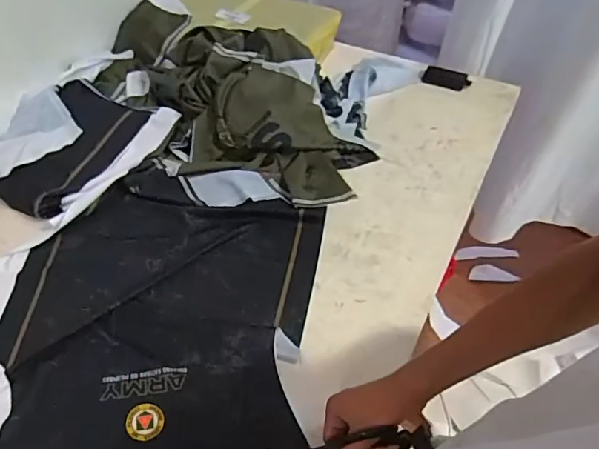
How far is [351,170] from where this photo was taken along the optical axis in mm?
894

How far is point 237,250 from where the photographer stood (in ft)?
2.478

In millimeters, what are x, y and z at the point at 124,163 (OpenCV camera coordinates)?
(-309, -105, 850)

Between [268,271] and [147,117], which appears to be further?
[147,117]

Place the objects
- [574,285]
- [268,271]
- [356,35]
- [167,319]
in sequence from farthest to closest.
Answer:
[356,35]
[268,271]
[167,319]
[574,285]

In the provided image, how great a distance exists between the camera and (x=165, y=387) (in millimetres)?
587

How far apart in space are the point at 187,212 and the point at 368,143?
1.191 ft

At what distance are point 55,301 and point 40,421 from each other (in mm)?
187

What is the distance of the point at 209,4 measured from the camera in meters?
1.096

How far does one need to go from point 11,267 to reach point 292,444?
0.499 metres

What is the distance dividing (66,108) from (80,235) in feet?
0.969

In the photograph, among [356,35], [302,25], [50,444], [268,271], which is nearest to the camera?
[50,444]

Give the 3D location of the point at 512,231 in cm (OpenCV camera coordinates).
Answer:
(55.1, 2.9, 138.9)

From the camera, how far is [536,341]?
477mm

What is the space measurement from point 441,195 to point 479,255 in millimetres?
1103

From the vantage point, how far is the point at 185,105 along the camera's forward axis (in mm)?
926

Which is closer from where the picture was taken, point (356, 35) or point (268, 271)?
point (268, 271)

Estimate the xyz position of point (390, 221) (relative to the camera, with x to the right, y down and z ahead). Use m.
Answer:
(0.142, 0.000, 0.830)

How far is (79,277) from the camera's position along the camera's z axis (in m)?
0.699

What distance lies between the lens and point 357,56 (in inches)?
45.81

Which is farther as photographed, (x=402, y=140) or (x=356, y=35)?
(x=356, y=35)

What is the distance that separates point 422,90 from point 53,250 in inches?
31.34

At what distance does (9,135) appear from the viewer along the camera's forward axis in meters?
0.832
